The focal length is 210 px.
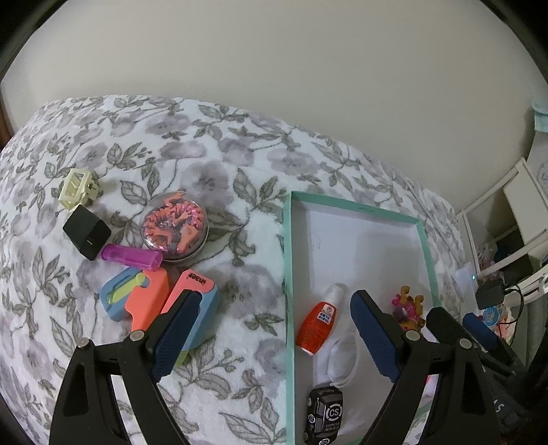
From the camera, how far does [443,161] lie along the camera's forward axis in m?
0.341

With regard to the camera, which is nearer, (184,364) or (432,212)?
(184,364)

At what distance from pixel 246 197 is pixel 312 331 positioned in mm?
165

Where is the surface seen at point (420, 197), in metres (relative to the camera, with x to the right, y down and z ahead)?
(0.314, -0.080, 0.364)

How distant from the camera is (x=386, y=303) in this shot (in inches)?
9.07

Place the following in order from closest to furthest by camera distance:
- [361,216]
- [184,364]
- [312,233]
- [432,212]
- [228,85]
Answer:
1. [184,364]
2. [312,233]
3. [361,216]
4. [228,85]
5. [432,212]

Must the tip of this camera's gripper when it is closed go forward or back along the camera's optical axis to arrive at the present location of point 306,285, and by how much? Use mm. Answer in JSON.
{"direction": "forward", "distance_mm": 86}

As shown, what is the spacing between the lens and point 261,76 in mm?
287

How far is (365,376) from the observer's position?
7.19 inches

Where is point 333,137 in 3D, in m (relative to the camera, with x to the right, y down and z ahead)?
(0.116, -0.188, 0.363)

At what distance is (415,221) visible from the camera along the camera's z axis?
283mm

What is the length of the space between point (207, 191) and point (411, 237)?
316mm

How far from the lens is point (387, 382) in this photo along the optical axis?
0.599 ft

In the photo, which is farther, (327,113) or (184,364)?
(327,113)

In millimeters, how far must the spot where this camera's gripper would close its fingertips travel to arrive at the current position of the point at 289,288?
61

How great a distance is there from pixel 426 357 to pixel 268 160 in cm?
28.3

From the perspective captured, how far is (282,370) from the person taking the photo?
17.3 cm

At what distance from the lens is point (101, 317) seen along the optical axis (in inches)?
5.70

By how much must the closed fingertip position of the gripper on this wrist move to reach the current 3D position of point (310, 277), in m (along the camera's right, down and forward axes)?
(0.040, 0.011, 0.090)

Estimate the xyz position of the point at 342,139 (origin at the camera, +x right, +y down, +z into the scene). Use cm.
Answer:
(13.7, -18.8, 36.7)

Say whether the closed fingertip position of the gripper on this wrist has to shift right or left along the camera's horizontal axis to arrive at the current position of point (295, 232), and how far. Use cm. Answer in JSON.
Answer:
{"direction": "right", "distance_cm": 2.5}

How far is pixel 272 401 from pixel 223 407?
0.047 m

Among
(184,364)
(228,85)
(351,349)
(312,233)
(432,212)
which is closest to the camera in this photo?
(184,364)

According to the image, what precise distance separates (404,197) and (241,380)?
1.292 feet

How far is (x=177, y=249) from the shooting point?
0.174 metres

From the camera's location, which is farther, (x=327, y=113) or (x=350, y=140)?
(x=350, y=140)

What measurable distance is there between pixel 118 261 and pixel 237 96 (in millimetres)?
334
